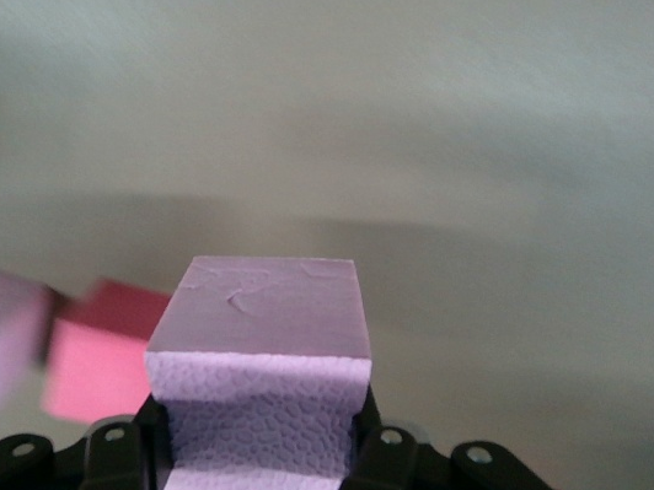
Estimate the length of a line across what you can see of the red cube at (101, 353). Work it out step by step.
Real span ≈ 8.0 cm
Edge pixels: (86, 421), (118, 283)
Span in pixels = √((118 - 86)² + (421 - 283)²) = 142 px
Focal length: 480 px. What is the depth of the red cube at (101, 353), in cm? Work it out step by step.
Depth = focal length × real span / span in pixels = 480 × 8.0 / 142 = 27.0 cm
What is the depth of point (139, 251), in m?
0.298
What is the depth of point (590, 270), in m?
0.310
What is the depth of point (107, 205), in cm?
28.8
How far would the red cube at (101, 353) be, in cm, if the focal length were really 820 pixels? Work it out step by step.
Depth = focal length × real span / span in pixels = 820 × 8.0 / 142 = 46.2 cm
